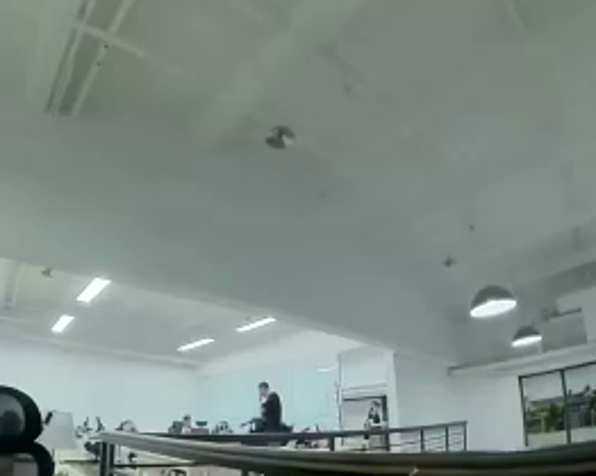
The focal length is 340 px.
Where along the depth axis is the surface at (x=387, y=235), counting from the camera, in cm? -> Around 493.6 centimetres.
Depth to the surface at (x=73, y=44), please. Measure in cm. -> About 190.6 centimetres.
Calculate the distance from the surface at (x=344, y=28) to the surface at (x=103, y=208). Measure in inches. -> That's roughly 87.3 inches.
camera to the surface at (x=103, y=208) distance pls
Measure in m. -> That's 2.332 metres.
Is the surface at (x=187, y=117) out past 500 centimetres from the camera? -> No
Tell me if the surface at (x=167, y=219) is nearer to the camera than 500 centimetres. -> Yes
